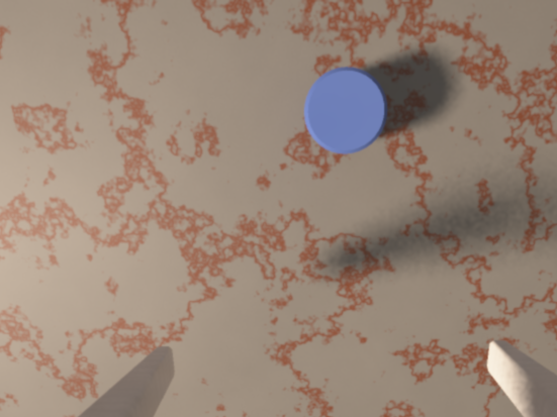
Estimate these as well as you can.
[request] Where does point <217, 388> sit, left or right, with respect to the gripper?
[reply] left
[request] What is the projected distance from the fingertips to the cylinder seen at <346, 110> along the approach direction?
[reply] roughly 2.1 centimeters
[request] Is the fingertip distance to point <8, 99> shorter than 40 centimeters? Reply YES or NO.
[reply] YES
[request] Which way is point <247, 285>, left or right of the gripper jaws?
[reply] left
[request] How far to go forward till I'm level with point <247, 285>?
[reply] roughly 5.2 centimeters
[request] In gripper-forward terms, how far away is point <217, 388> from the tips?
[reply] roughly 5.2 centimeters
